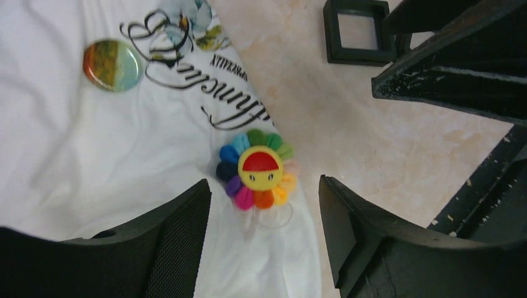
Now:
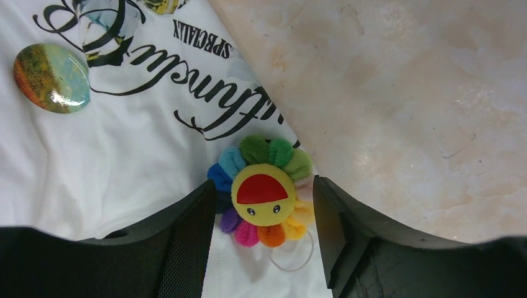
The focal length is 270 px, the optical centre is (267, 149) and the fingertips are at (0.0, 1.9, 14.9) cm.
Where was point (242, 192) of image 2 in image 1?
[247, 162]
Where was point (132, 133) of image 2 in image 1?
[164, 113]
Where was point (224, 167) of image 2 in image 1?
[235, 146]
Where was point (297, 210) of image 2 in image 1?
[283, 181]
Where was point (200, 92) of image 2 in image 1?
[224, 96]
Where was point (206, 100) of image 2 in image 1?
[228, 102]
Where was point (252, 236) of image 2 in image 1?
[249, 200]
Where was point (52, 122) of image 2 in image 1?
[93, 94]
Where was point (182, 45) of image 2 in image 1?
[215, 69]
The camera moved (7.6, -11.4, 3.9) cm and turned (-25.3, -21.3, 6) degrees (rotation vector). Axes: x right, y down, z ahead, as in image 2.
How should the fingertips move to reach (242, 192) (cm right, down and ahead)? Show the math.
In image 1: (247, 162)
Lens distortion: small
Without the rotation = (247, 162) rotated by (25.3, 21.3, -6) degrees = (349, 30)
Shift in y = 30 - 192 = -162 px
Pixels from centre = 30 - 149 = -119 px
Depth = (focal length * move down - pixels from centre * move ahead) / shift = (270 * (-11.4) - (-119) * 3.9) / (-162) = (-3078 - (-464.1)) / (-162) = -2613.9 / (-162) = 16.1 cm
Right of the camera = (x - centre x) * depth / focal length = (242 - 267) * 16.1 / 270 = -1.5 cm
Down from the camera = (y - centre y) * depth / focal length = (192 - 149) * 16.1 / 270 = 2.6 cm
From the fingertips = (right, down, depth) - fingertips = (-1.5, 2.6, 16.1) - (0.0, 1.9, 14.9) = (-1.5, 0.7, 1.2) cm
Would closing now pinch that exact spot? maybe
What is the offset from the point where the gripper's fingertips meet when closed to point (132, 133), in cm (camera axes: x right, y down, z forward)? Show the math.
In image 1: (164, 113)
Lens distortion: small
Without the rotation = (164, 113) rotated by (25.3, 21.3, -6) degrees = (253, -11)
Shift in y = -11 - 133 = -144 px
Pixels from centre = -11 - 149 = -160 px
Depth = (focal length * move down - pixels from centre * move ahead) / shift = (270 * (-11.4) - (-160) * 3.9) / (-144) = (-3078 - (-624)) / (-144) = -2454 / (-144) = 17.0 cm
Right of the camera = (x - centre x) * depth / focal length = (132 - 267) * 17.0 / 270 = -8.5 cm
Down from the camera = (y - centre y) * depth / focal length = (133 - 149) * 17.0 / 270 = -1.0 cm
From the fingertips = (right, down, depth) - fingertips = (-8.5, -1.0, 17.0) - (0.0, 1.9, 14.9) = (-8.5, -2.9, 2.1) cm
Would closing now pinch that exact spot? no
